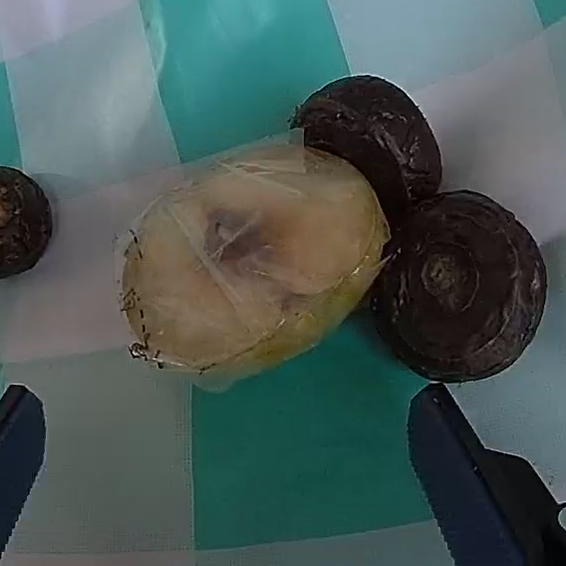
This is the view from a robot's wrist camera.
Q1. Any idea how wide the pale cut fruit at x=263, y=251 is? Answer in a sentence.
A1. Side to side, the width of the pale cut fruit at x=263, y=251 is about 60 millimeters.

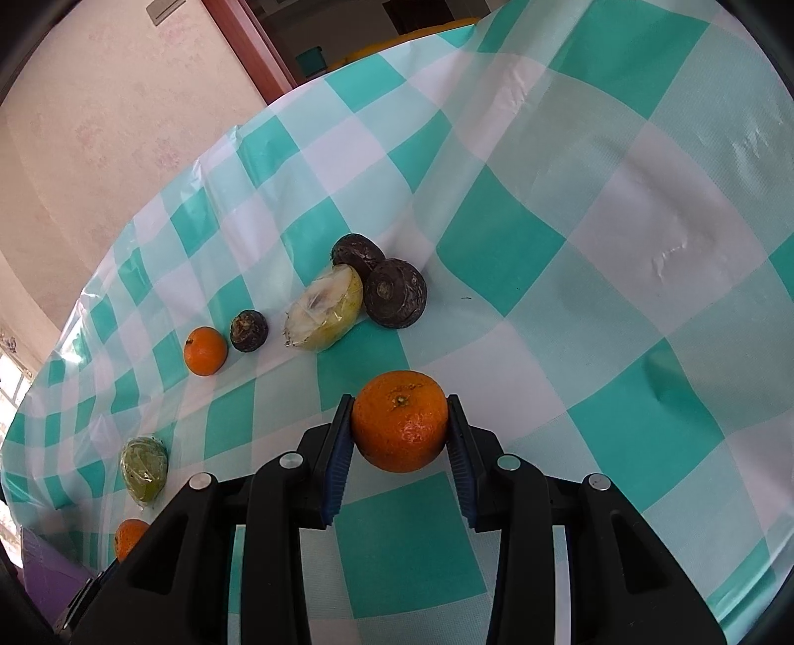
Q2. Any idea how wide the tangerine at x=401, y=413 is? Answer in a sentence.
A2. Side to side, the width of the tangerine at x=401, y=413 is about 33 millimeters.

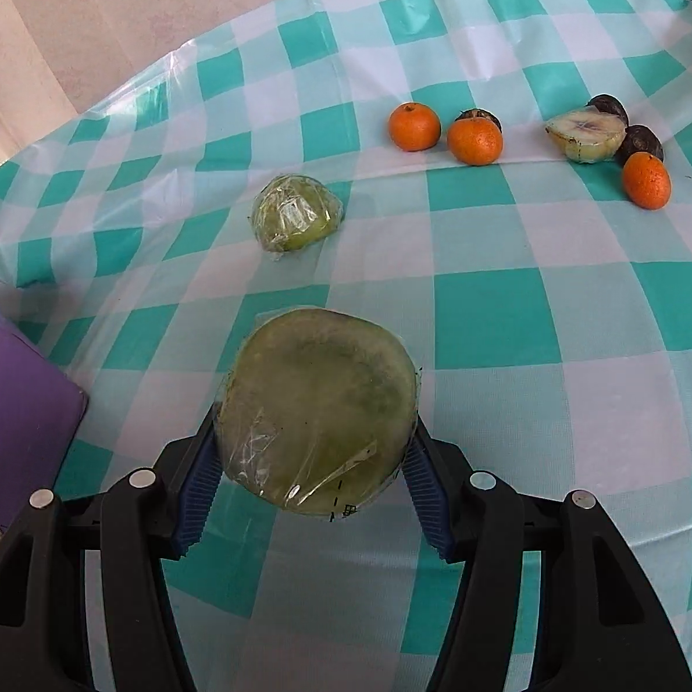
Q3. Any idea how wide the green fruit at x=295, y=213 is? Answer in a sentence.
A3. Side to side, the width of the green fruit at x=295, y=213 is about 57 millimeters.

